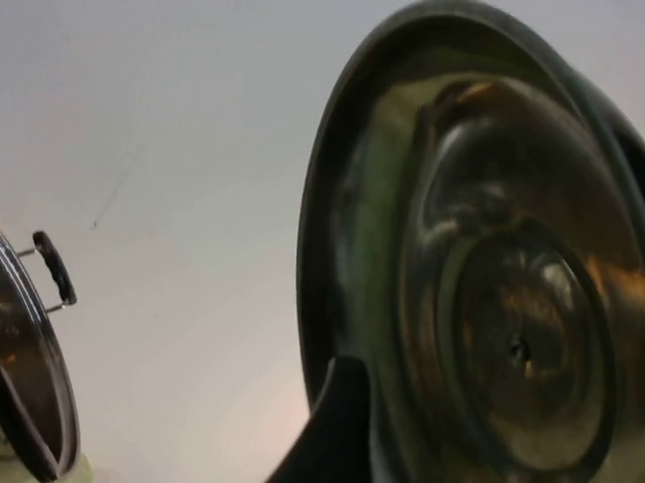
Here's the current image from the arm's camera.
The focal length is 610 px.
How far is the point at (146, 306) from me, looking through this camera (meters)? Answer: 0.824 m
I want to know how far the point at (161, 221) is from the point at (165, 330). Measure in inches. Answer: 8.1 in
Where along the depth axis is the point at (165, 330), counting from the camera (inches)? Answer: 34.1 in
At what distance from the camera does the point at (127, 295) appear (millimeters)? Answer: 796 mm
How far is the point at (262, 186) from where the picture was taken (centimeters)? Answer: 74.5 cm
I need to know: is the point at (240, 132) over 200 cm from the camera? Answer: no
